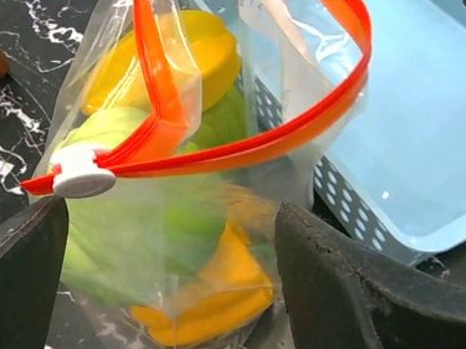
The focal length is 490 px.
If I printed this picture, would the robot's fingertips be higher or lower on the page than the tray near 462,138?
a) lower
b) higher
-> a
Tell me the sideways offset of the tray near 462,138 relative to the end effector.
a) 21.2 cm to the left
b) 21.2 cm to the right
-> b
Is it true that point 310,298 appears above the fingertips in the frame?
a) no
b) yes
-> a
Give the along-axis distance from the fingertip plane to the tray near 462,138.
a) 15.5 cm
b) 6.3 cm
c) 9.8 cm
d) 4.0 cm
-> a
